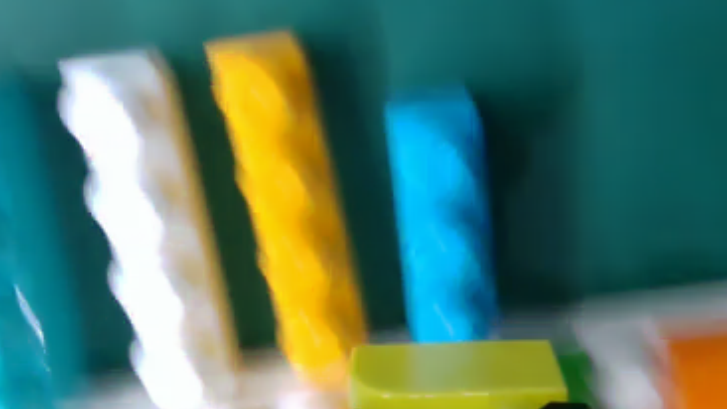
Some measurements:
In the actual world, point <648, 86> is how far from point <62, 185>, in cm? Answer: 23.7 cm
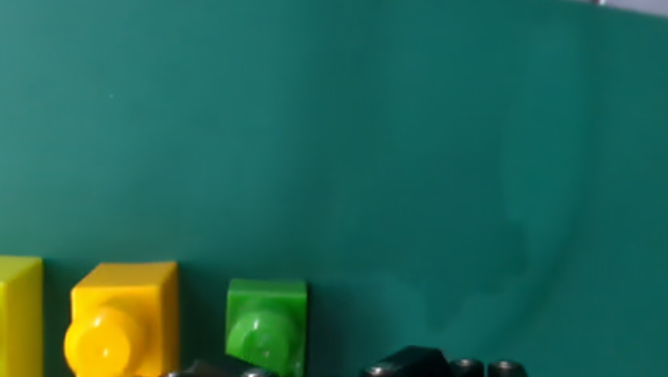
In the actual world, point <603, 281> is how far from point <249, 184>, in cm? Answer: 15.4 cm
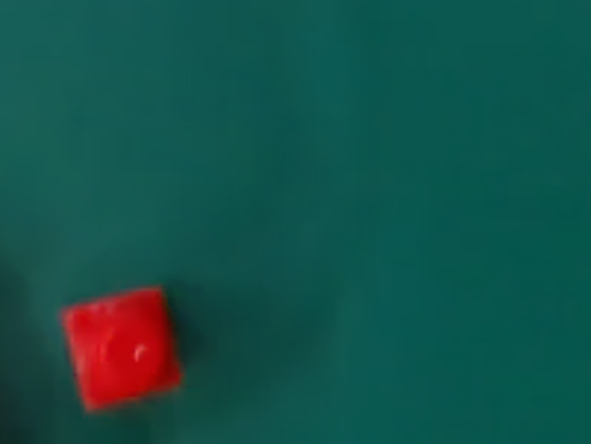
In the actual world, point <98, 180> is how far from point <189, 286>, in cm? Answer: 4.5 cm
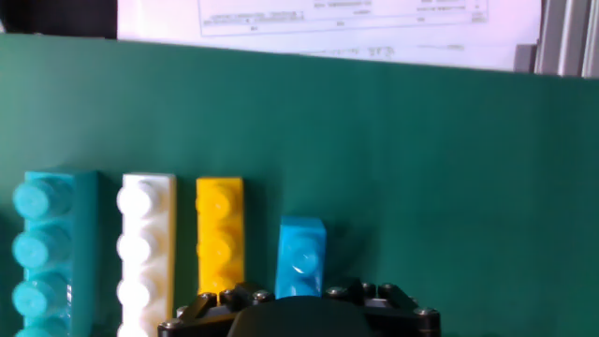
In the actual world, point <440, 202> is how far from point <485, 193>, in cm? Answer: 3.7 cm
